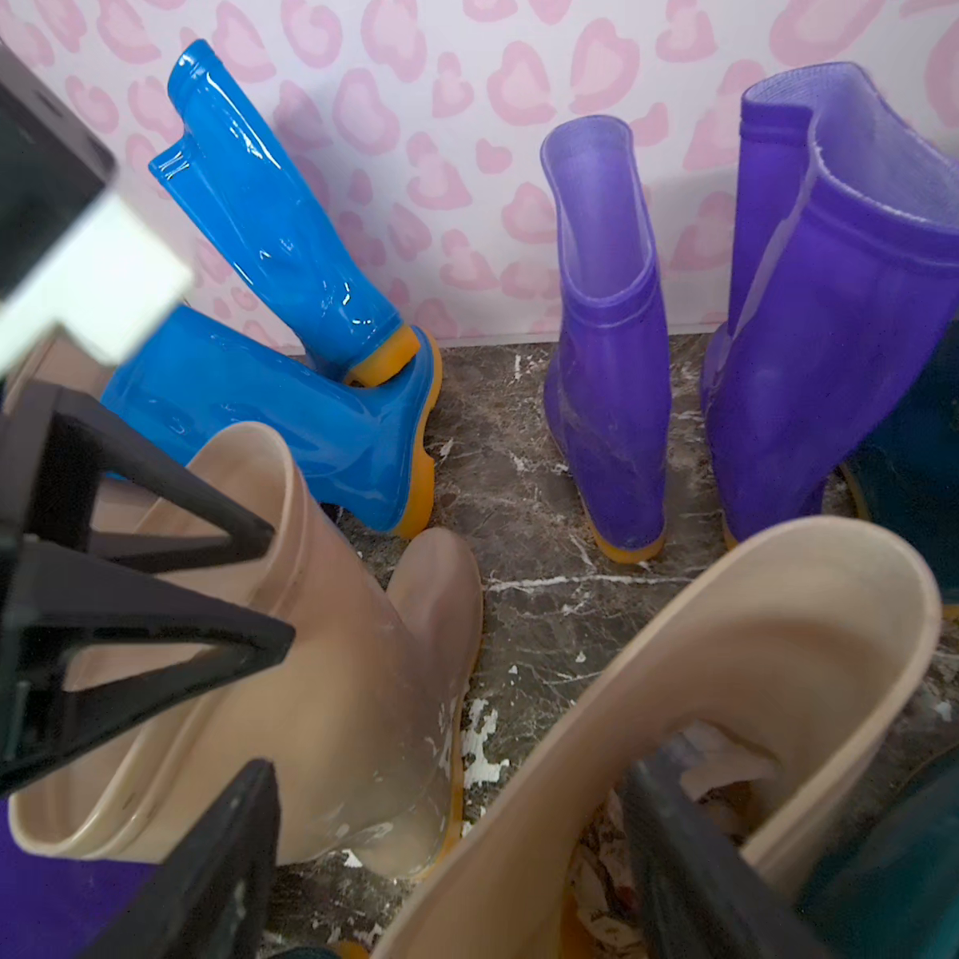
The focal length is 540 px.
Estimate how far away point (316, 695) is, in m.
0.210
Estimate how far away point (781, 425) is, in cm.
31.1
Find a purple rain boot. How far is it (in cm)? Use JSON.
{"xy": [608, 374], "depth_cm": 26.3}
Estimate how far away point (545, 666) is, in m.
0.415
